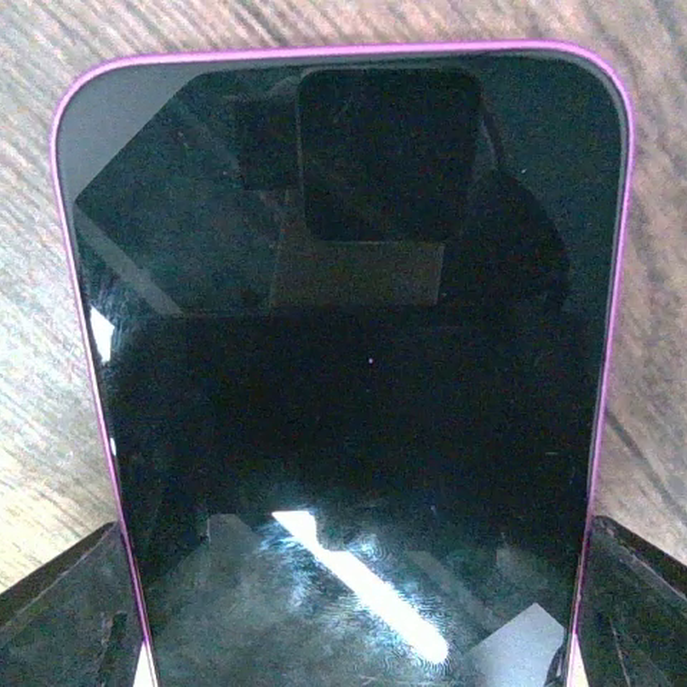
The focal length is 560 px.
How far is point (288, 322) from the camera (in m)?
0.08
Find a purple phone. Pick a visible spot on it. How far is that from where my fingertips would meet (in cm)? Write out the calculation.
Where the fingertips would meet: at (358, 552), depth ~ 9.5 cm
Purple phone: at (344, 254), depth ~ 7.4 cm
Forward = object depth - fingertip depth = 7.4 - 9.5 = -2.1 cm
Right of the fingertips ~ -0.2 cm
Down from the fingertips ~ -4.7 cm
Total distance = sqrt(forward**2 + right**2 + down**2) = sqrt((-2.1)**2 + (-0.2)**2 + (-4.7)**2) = 5.2 cm
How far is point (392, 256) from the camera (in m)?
0.07
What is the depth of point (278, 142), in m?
0.07
